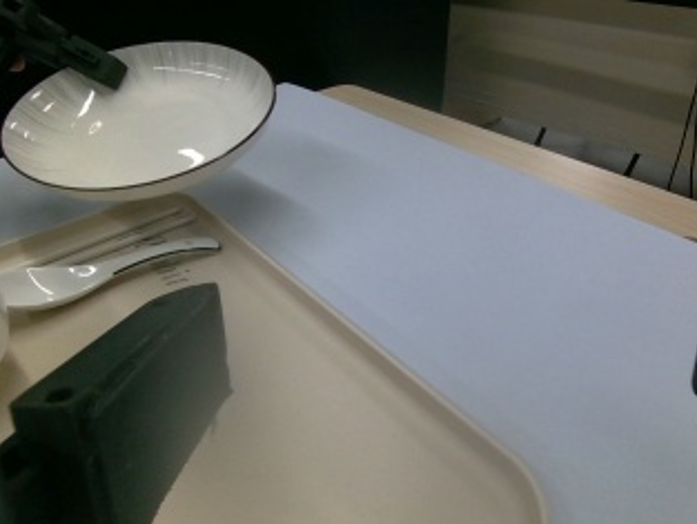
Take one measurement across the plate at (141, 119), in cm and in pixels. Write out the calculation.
Physical span ≈ 18.5 cm
Opposite edges: (5, 155), (275, 88)
Span in pixels = √((275 − 5)² + (155 − 88)²) = 278 px
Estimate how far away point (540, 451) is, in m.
0.22
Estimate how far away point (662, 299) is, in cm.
29.9
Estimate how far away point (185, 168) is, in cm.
35.0
